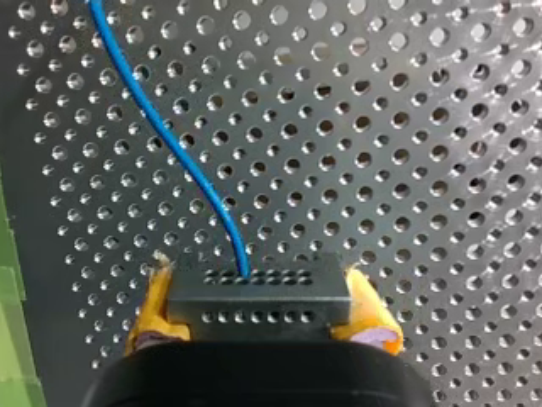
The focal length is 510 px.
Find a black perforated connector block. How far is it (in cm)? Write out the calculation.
Position in the image: (283, 304)
Opposite edges: (170, 297), (349, 297)
Apparent size = 349 − 170 = 179 px
Actual size ≈ 4.4 cm
Depth = focal length × actual size / apparent size = 510 × 4.4 / 179 = 12.5 cm
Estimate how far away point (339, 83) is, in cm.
27.6
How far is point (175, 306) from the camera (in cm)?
12.7
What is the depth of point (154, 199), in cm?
31.3
